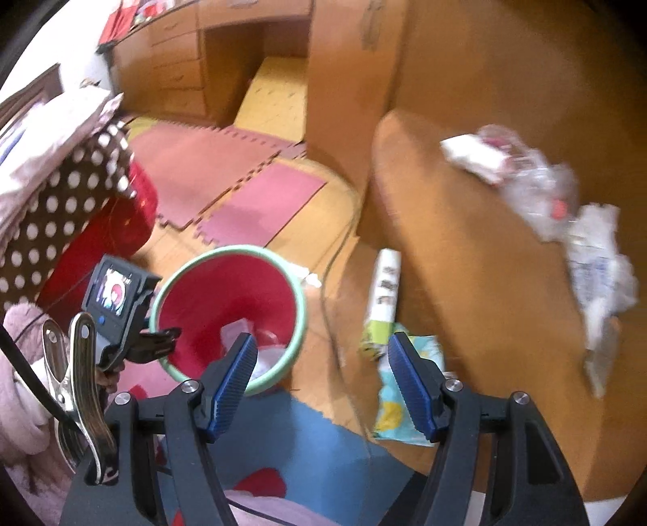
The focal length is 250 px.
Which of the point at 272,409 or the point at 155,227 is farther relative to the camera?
the point at 155,227

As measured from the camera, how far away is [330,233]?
773 mm

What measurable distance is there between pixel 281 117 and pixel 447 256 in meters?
1.175

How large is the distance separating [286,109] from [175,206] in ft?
2.282

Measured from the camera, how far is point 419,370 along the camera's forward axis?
0.282ft

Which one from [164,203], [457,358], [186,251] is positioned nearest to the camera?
[457,358]

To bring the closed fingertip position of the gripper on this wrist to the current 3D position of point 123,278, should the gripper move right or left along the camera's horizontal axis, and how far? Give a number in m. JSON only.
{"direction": "left", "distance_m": 0.234}

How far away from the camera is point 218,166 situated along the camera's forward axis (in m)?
0.910

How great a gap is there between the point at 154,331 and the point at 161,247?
1.667 feet

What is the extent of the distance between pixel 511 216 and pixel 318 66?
75.2 centimetres

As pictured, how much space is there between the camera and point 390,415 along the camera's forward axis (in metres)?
0.344

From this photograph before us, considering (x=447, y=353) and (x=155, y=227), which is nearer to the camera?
(x=447, y=353)

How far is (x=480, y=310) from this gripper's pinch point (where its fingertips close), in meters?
0.103

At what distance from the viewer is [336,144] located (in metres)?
0.763

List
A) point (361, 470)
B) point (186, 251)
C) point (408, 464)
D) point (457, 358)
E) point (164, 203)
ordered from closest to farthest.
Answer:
1. point (457, 358)
2. point (408, 464)
3. point (361, 470)
4. point (186, 251)
5. point (164, 203)

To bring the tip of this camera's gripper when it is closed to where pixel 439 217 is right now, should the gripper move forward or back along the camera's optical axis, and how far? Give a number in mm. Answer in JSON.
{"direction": "forward", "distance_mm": 56}

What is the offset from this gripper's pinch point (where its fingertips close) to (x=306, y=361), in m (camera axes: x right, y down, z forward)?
(-0.044, 0.174, 0.430)

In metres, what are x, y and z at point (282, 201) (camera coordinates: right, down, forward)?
(-0.144, -0.243, 0.828)

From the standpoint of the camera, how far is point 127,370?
0.472 meters

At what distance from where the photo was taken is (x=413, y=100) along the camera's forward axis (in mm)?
291

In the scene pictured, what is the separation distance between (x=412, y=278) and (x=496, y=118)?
0.969 feet

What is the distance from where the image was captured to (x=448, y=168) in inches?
9.13

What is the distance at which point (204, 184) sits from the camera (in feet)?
2.771

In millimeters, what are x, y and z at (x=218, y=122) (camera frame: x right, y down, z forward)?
(-573, -805, 1083)

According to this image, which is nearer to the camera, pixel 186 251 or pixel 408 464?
pixel 408 464

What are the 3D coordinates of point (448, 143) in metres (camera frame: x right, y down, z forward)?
(0.140, -0.146, 0.230)

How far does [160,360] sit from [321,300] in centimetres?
43.4
